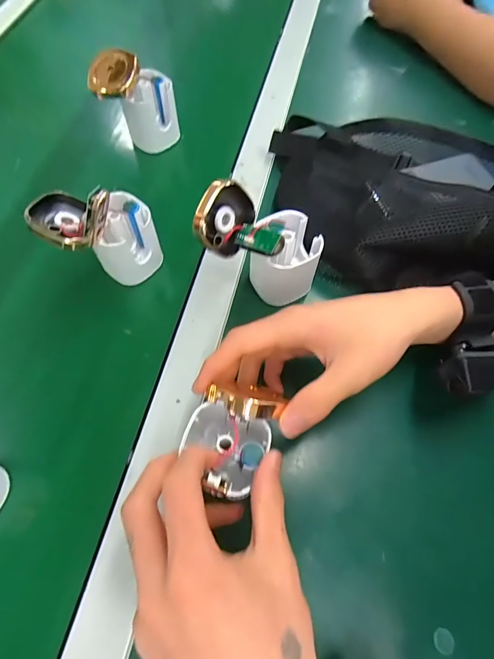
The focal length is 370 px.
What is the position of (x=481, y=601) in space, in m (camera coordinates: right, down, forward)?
(0.164, 0.190, 0.262)

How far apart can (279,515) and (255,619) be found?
0.170 feet

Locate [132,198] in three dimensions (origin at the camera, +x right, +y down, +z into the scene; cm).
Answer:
(-10.4, -11.8, 33.9)

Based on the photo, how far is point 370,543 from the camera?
287 millimetres

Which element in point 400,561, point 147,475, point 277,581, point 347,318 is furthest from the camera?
point 400,561

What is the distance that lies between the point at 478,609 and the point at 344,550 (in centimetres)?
9.4

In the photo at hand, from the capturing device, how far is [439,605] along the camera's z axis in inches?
10.31

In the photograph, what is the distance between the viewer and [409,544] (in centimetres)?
28.6

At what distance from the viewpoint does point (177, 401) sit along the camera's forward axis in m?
0.315

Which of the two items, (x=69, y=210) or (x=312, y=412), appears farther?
(x=69, y=210)

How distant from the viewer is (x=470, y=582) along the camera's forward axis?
269 millimetres

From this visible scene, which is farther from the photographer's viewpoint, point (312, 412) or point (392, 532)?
point (392, 532)

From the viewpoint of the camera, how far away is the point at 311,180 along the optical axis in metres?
0.390

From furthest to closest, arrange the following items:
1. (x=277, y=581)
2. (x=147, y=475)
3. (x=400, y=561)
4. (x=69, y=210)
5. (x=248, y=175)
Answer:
(x=248, y=175), (x=69, y=210), (x=400, y=561), (x=147, y=475), (x=277, y=581)

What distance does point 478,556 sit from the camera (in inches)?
10.89

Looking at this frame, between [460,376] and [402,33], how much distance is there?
55.9cm

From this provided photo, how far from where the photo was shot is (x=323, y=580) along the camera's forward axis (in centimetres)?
27.0

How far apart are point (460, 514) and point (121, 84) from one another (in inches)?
20.65

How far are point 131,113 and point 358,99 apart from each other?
303 mm

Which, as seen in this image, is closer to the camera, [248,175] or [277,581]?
[277,581]

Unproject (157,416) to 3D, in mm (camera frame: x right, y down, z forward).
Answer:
(-75, 73, 311)

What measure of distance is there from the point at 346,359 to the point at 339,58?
0.501 metres

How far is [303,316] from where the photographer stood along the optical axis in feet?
0.811
